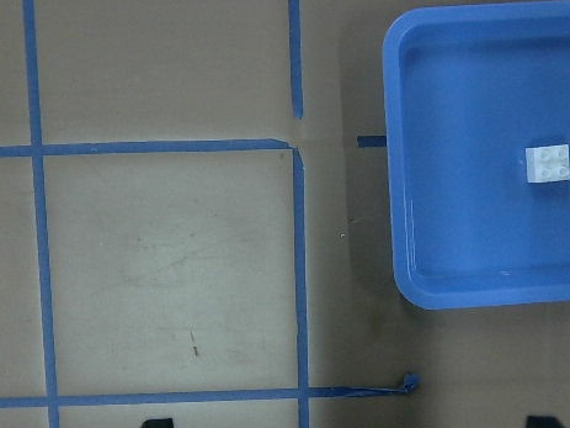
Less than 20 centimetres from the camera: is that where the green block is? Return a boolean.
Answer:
Not in the image.
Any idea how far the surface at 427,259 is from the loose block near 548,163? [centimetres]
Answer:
13.9
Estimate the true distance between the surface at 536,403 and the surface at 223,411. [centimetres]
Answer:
30.5
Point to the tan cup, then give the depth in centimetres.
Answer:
Not in the image.
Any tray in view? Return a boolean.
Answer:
True
